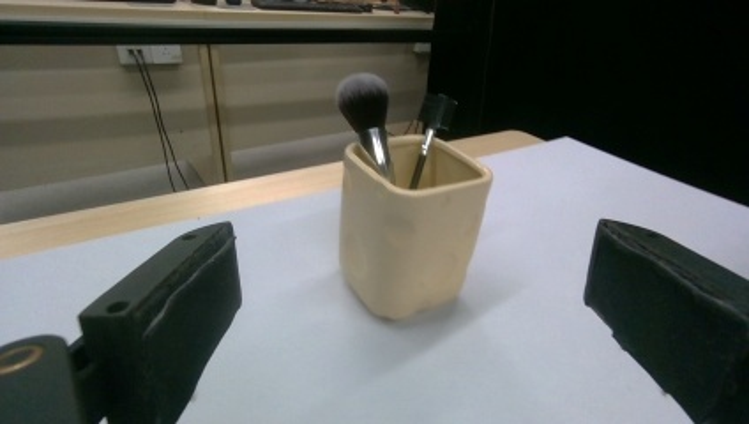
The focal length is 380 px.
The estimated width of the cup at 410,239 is 0.096 m.
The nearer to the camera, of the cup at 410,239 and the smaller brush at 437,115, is the cup.
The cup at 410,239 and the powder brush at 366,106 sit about 0.089 m from each other.
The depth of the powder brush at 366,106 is 0.245 m.
